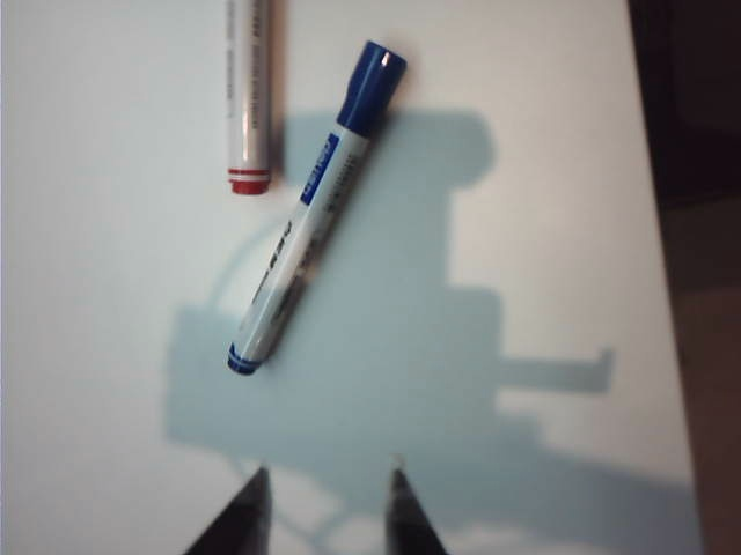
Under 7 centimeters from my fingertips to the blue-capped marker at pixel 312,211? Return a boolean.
false
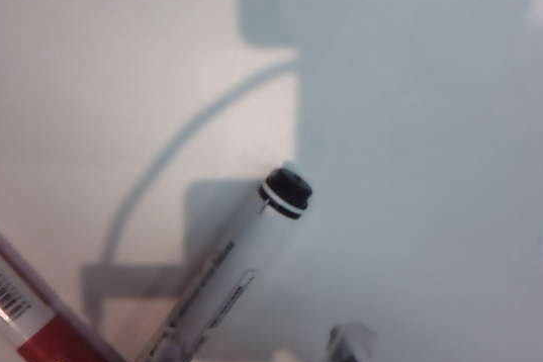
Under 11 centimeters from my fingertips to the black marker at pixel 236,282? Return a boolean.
true
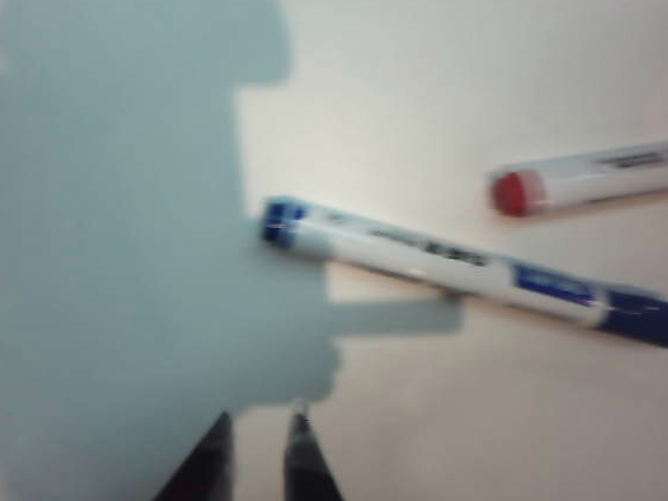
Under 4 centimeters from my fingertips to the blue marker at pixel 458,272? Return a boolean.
false
